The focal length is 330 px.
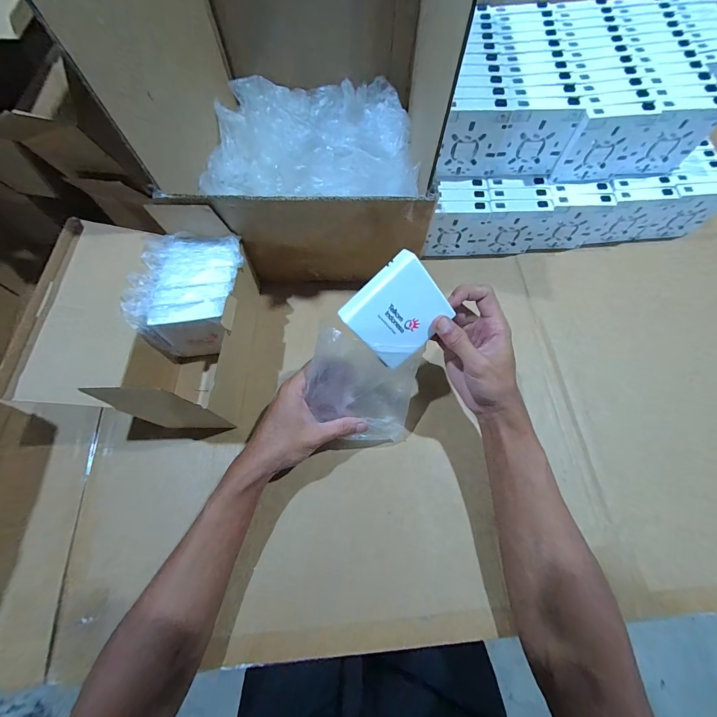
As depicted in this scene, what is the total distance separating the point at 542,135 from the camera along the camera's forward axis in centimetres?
41.2

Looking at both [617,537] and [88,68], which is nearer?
[88,68]

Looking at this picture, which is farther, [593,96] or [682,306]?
[682,306]

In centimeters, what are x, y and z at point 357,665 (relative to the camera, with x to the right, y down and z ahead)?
(-0.2, 35.4, 38.1)

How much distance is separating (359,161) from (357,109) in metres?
0.108

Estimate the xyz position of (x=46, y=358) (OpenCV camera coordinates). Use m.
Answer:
(-0.308, 0.000, 0.326)

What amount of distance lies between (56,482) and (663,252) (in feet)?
2.880

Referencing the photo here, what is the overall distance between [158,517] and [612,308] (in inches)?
25.81

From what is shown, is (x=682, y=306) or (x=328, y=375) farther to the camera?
(x=682, y=306)

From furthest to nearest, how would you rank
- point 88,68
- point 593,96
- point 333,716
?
point 593,96 > point 333,716 > point 88,68

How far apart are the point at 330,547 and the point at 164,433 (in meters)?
0.245

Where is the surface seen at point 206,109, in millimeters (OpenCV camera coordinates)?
(-201, -329, 437)

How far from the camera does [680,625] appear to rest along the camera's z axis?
929 millimetres

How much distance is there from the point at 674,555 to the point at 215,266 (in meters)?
0.607

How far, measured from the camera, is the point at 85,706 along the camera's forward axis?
0.252m

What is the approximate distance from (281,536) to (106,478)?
21.7 cm

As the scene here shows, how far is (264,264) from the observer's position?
1.447 feet

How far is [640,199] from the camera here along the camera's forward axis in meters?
0.451

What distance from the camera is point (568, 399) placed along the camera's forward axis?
1.412 ft

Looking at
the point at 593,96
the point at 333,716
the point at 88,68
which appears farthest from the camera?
the point at 593,96

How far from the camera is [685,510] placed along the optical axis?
1.234 ft

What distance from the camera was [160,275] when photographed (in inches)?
14.76

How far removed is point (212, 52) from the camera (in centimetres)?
43.9
